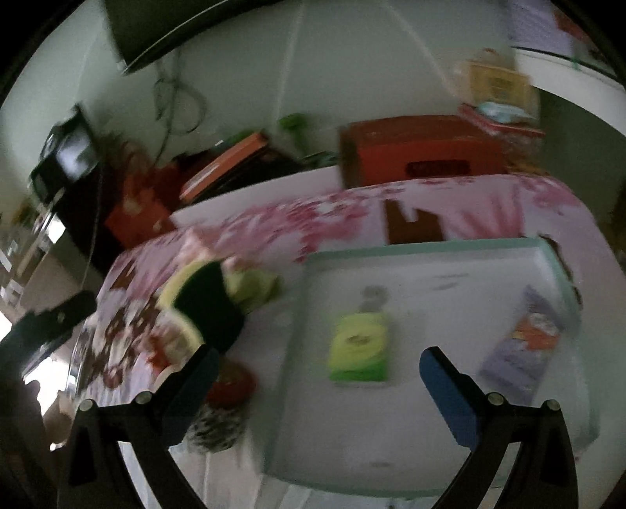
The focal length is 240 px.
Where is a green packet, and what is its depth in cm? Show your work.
Position in the image: (360, 349)
Edges: (330, 346), (387, 346)
Size in pixels = 387 - 330 = 57 px
Physical size ≈ 4.8 cm
Depth = focal length * physical size / size in pixels = 240 * 4.8 / 57 = 20.2 cm
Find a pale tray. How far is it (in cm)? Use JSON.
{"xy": [430, 251], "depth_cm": 24.3}
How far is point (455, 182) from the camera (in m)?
0.339
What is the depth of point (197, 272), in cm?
20.4
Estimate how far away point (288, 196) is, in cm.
44.8
